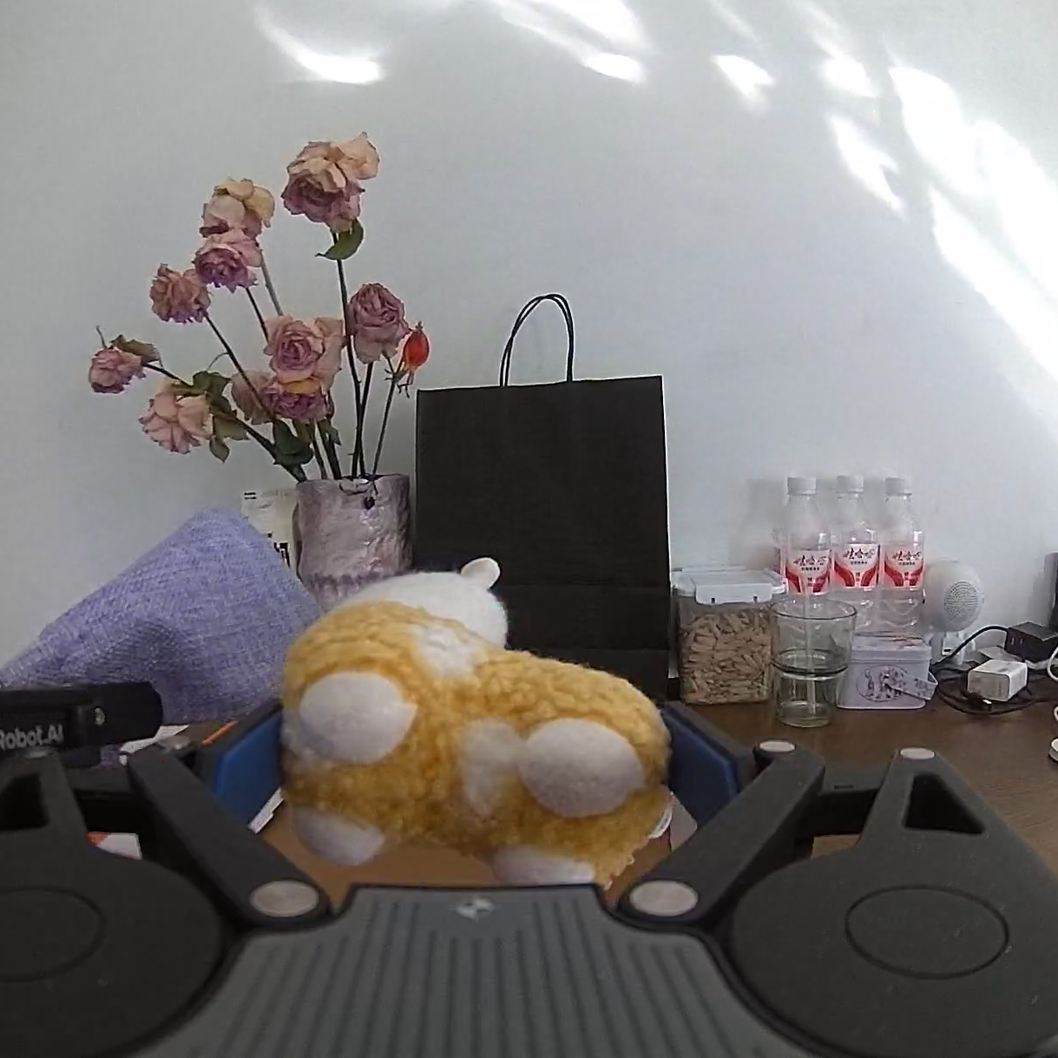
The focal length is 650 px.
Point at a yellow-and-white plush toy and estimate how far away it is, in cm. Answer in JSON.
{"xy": [466, 727], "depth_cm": 12.0}
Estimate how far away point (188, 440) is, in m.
0.596
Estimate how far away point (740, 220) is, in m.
0.635
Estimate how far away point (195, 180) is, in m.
0.774
